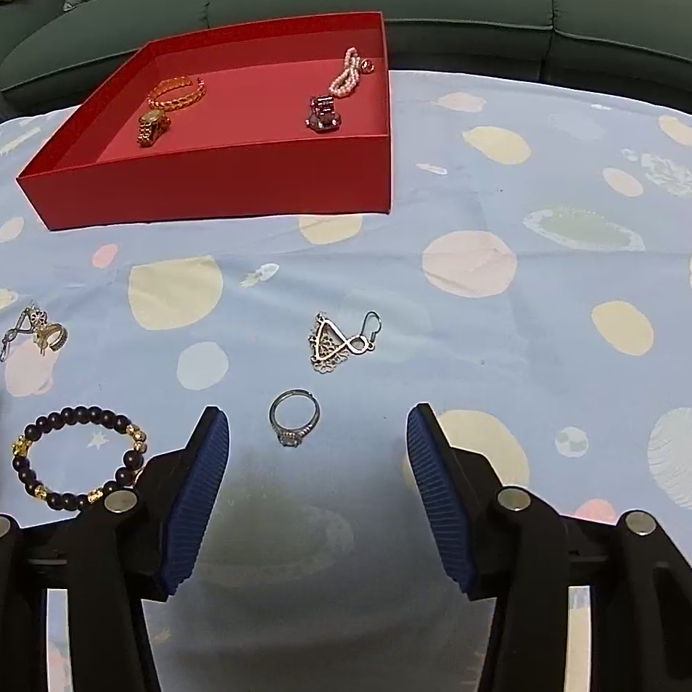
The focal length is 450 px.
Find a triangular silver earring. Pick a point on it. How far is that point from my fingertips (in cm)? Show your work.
Where the fingertips would meet: at (318, 420), depth ≈ 12.9 cm
Triangular silver earring: at (340, 342), depth ≈ 19.5 cm
Forward = object depth - fingertip depth = 19.5 - 12.9 = 6.6 cm
Right of the fingertips ≈ 1.0 cm
Down from the fingertips ≈ -1.7 cm
Distance = √(forward² + right² + down²) = √(6.6² + 1.0² + (-1.7)²) = 6.9 cm
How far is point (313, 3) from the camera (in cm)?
74.4
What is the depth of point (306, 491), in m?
0.154
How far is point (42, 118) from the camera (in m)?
0.443
